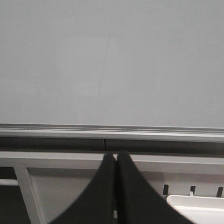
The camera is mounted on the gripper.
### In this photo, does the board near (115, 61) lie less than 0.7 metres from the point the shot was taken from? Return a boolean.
true

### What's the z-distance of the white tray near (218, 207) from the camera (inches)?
14 inches

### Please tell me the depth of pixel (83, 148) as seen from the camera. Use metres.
0.35 metres

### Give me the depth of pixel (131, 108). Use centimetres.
30 centimetres

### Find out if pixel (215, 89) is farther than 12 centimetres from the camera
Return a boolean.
true

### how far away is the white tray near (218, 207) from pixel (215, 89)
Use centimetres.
20 centimetres

